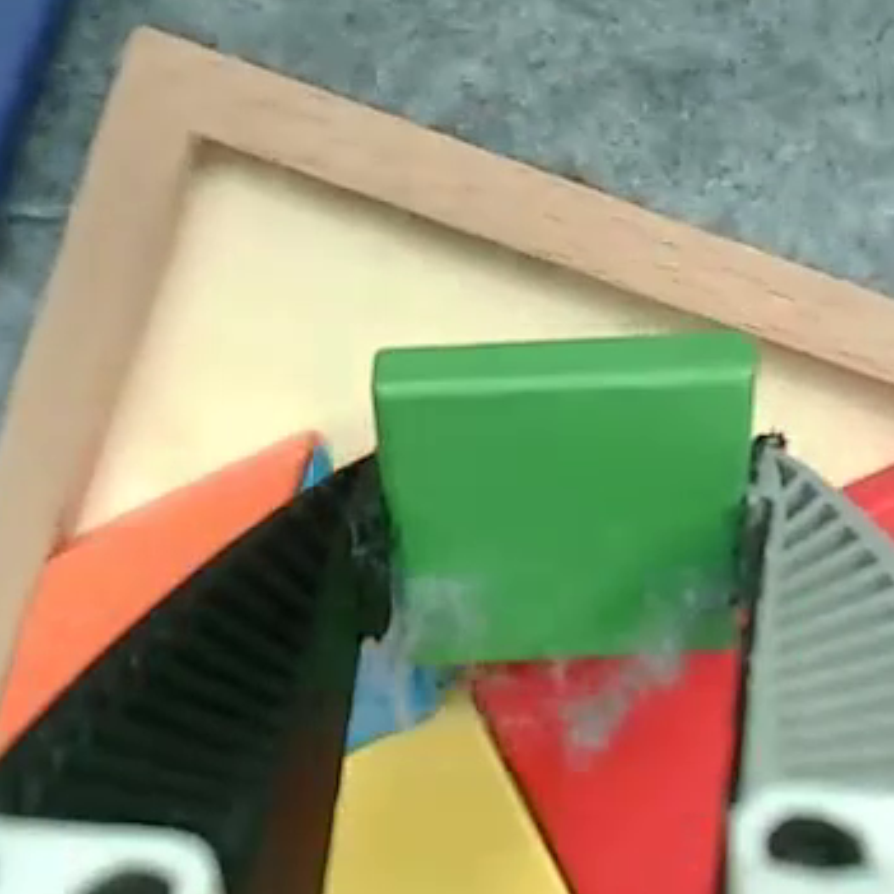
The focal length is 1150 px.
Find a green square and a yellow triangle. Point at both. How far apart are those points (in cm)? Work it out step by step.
Green square: pixel (556, 426), depth ≈ 11.2 cm
Yellow triangle: pixel (426, 834), depth ≈ 13.9 cm
Offset across the image ≈ 5.3 cm
Depth offset = 13.9 − 11.2 = 2.7 cm
Total distance = √(offset across the image² + depth offset²) = √(5.3² + 2.7²) = 5.9 cm
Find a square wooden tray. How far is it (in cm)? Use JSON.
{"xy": [630, 238], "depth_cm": 13.2}
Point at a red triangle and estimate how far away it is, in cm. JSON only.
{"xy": [643, 795], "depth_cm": 14.0}
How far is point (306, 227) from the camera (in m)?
0.138
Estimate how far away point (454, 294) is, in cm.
13.9
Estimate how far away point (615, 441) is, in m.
0.112
